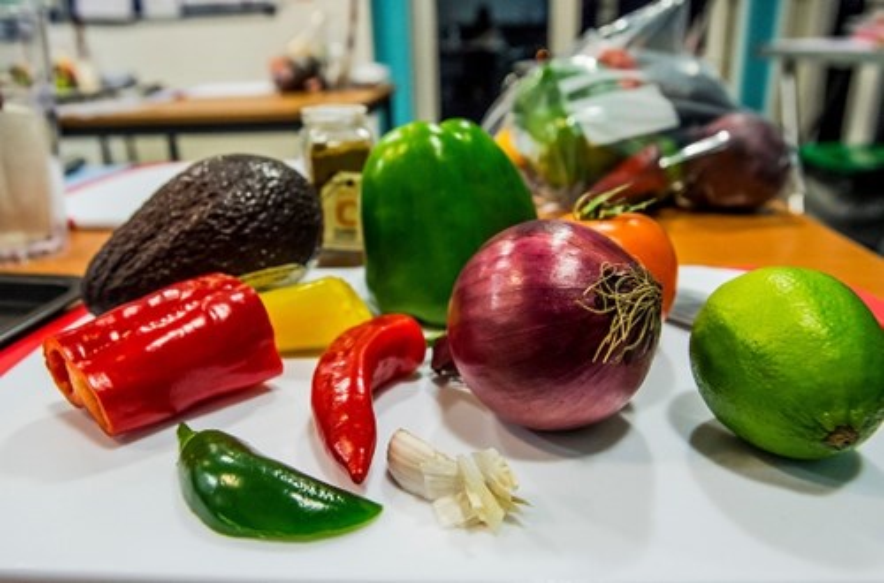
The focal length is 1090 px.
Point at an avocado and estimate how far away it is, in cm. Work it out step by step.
Position in the image: (207, 228)
Edges: (83, 278), (313, 189)
Apparent span = √((313 - 83)² + (278 - 189)²) = 247 px
True span ≈ 11.0 cm
Depth = focal length · true span / apparent span = 1090 · 11.0 / 247 = 48.5 cm
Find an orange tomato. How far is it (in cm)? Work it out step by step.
Position in the image: (642, 246)
Edges: (566, 214), (676, 278)
Apparent span = √((676 - 566)² + (278 - 214)²) = 127 px
True span ≈ 5.2 cm
Depth = focal length · true span / apparent span = 1090 · 5.2 / 127 = 44.6 cm
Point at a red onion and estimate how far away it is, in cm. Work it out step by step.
Position in the image: (554, 325)
Edges: (449, 310), (658, 340)
Apparent span = √((658 - 449)² + (340 - 310)²) = 211 px
True span ≈ 7.4 cm
Depth = focal length · true span / apparent span = 1090 · 7.4 / 211 = 38.2 cm
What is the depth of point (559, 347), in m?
0.373
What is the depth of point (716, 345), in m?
0.386
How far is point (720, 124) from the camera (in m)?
0.677
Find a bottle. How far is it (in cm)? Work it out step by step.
Position in the image: (338, 177)
Edges: (335, 105), (342, 265)
Apparent span = √((342 - 335)² + (265 - 105)²) = 160 px
True span ≈ 8.5 cm
Depth = focal length · true span / apparent span = 1090 · 8.5 / 160 = 57.9 cm
